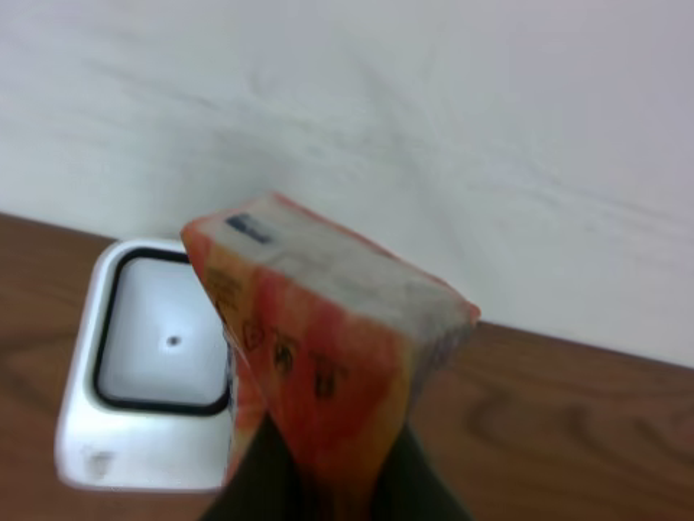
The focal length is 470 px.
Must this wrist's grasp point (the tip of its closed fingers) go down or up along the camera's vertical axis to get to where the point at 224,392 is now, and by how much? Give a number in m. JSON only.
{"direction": "down", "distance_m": 0.033}

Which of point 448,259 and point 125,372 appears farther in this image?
point 448,259

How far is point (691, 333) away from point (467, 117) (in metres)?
0.325

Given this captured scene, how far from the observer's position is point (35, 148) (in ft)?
0.896

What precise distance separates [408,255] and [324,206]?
7.8 centimetres

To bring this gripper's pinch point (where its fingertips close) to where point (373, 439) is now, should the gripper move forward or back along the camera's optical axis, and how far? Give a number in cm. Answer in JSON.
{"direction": "back", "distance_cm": 2.6}

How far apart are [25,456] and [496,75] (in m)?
0.322

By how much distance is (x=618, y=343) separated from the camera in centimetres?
44.1

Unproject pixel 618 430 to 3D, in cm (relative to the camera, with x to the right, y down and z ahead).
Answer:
(22.6, 14.2, 39.9)

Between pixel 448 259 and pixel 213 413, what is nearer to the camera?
pixel 213 413

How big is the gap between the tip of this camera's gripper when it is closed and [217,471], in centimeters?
15.4

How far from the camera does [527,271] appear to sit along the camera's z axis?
36.0 cm

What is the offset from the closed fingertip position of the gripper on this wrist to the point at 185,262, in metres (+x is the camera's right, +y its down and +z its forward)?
(-0.085, -0.033, 0.161)

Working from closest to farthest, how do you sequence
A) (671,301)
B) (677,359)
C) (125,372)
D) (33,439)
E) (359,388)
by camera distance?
1. (359,388)
2. (125,372)
3. (33,439)
4. (671,301)
5. (677,359)

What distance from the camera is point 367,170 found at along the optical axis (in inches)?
11.25

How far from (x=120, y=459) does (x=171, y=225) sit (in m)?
0.164

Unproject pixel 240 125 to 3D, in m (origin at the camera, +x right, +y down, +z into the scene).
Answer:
(-0.060, -0.076, 0.261)

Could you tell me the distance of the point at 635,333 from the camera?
0.427 m

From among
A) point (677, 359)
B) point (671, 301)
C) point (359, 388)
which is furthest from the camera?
point (677, 359)

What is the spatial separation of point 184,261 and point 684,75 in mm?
276

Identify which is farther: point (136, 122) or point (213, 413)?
point (136, 122)

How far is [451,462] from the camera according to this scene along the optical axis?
1.090ft

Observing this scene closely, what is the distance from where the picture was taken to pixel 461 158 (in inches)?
10.98

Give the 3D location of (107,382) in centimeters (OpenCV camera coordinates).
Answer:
(-11.6, 5.9, 22.1)

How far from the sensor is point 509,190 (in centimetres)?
29.8

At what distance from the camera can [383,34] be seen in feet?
0.729

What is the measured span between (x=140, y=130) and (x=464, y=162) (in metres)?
0.190
